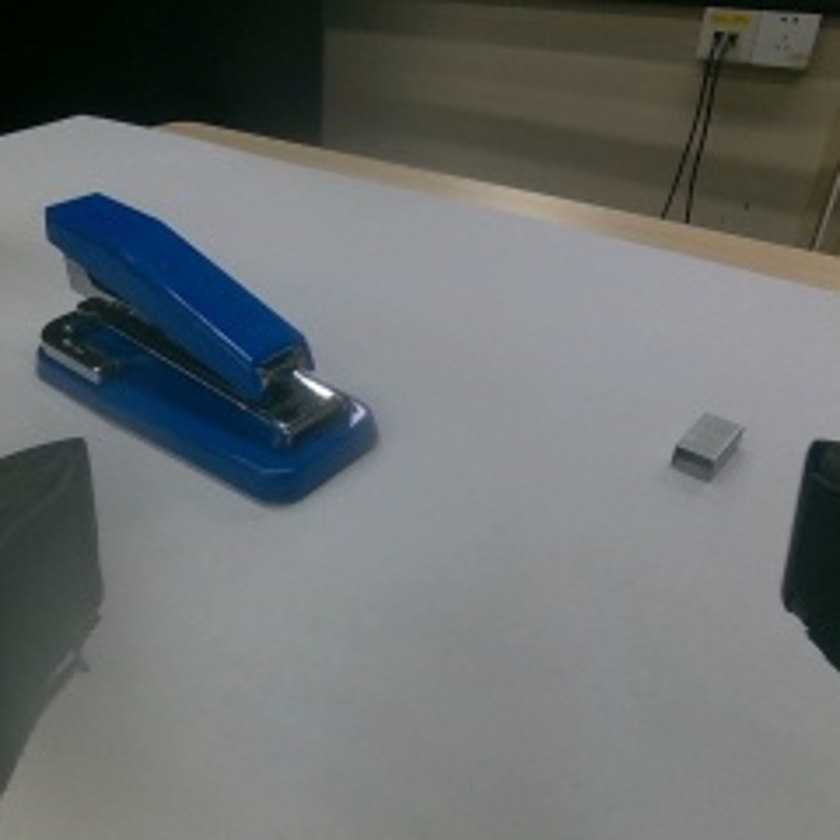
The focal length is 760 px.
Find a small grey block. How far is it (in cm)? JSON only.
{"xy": [708, 446], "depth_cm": 23.1}
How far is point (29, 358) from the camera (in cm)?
29.5
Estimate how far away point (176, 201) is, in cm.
44.7
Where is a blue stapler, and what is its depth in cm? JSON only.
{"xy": [173, 351], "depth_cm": 25.1}
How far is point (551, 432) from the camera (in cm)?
25.0
